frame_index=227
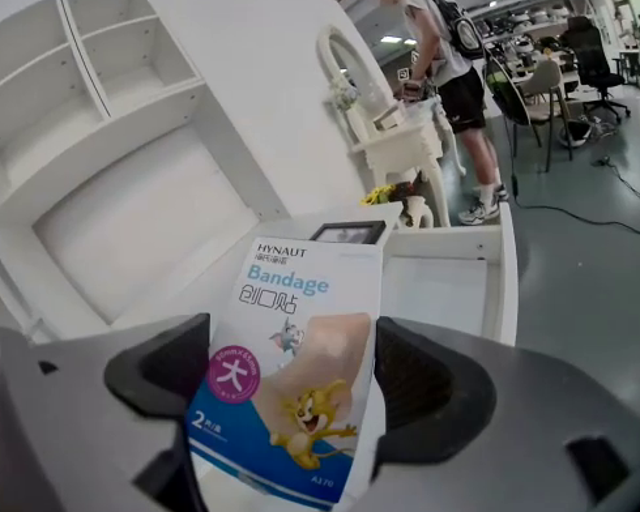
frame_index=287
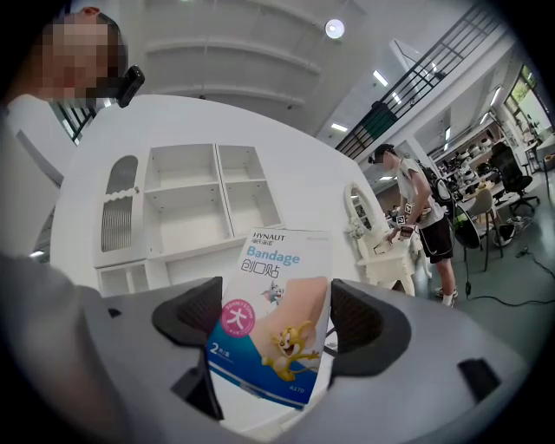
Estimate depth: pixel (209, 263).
around 72.8 centimeters
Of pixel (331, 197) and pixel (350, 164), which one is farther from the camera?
pixel (350, 164)
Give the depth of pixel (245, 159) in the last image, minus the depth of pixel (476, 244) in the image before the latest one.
65.4 centimeters
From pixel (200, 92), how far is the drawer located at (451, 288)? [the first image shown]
around 80.6 centimeters
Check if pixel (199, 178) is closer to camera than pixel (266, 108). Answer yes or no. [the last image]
yes
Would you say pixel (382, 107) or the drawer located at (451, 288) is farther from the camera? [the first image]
pixel (382, 107)
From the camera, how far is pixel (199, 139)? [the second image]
around 97.5 centimeters
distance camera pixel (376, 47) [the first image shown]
around 372.8 centimeters
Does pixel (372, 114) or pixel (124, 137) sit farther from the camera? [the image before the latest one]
pixel (372, 114)
